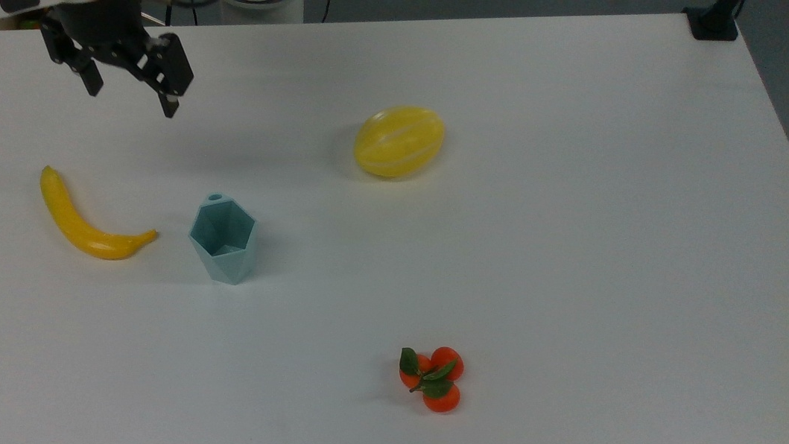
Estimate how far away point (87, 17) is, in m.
0.581
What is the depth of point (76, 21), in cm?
58.7
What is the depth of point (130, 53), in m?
0.643
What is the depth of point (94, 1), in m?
0.578
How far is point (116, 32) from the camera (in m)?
0.605
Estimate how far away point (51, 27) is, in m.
0.650
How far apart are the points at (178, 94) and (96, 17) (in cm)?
11.4
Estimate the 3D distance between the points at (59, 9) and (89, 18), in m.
0.028
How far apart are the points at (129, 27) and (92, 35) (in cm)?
3.5
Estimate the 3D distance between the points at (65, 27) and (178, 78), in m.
0.111
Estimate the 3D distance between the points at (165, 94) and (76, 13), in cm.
12.7
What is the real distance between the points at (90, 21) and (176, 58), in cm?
9.1
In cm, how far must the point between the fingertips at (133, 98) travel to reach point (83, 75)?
5.7
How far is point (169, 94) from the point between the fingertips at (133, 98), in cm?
6.4
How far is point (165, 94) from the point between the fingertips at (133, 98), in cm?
6.7
